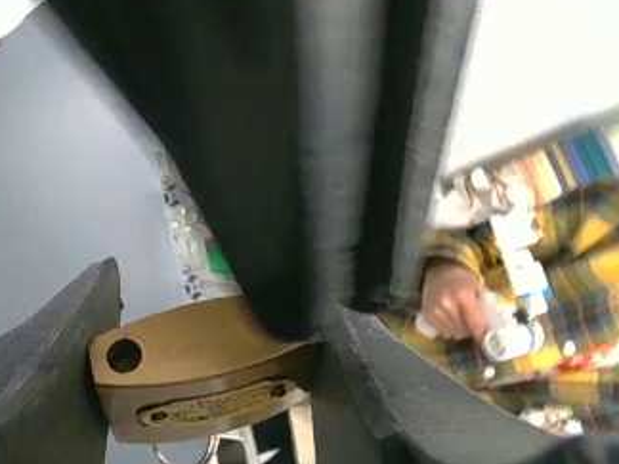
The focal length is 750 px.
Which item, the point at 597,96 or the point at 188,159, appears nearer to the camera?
the point at 188,159

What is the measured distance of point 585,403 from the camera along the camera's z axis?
0.97 m

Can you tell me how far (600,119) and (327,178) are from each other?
2.12m

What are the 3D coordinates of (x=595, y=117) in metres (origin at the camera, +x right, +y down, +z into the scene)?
(0.746, -0.303, 2.010)

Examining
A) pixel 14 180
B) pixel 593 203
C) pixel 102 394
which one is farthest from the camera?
pixel 593 203

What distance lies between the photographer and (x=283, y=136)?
7.6 centimetres

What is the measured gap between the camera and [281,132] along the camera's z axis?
0.249 feet

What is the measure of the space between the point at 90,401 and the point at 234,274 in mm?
35

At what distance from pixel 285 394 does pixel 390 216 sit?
48 millimetres

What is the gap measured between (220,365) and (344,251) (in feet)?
0.11

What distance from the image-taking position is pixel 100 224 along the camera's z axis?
2.502 ft

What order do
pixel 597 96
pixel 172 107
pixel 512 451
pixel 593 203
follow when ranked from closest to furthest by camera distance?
pixel 512 451 < pixel 172 107 < pixel 593 203 < pixel 597 96

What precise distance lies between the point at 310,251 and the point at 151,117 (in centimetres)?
2.8

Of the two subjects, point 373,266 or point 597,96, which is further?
point 597,96

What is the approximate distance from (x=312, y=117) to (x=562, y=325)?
99.8 cm

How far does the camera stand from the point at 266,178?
3.18 inches

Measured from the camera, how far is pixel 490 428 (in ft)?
0.25

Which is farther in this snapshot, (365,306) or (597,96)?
(597,96)

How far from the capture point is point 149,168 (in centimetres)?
91.2

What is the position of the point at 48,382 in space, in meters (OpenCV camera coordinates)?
(-0.031, 0.018, 0.087)

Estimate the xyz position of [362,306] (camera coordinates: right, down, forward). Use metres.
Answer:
(0.007, 0.010, 0.098)

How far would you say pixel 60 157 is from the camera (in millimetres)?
737

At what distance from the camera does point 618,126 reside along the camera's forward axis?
81.05 inches
